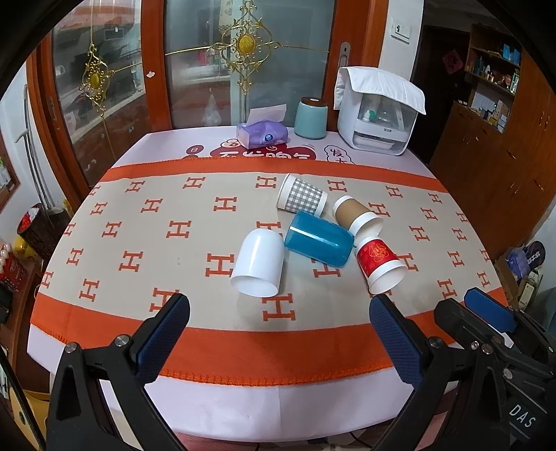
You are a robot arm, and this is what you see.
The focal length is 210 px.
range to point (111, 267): 30.6 centimetres.
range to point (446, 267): 35.7 centimetres.
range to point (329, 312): 29.6 centimetres.
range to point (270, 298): 30.6 centimetres.
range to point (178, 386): 20.5 centimetres.
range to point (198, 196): 44.3 centimetres.
